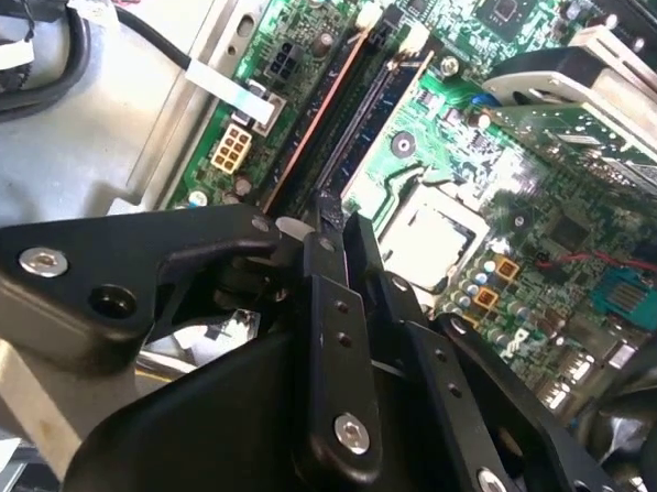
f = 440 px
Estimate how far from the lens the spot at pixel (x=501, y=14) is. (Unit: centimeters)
19.2

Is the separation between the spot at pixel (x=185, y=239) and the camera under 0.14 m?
Yes

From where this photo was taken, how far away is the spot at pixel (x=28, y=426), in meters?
0.062

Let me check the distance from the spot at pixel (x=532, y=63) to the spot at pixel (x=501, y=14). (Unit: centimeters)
5.8

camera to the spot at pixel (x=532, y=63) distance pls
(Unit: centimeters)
14.9

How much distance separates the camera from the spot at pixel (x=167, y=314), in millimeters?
97

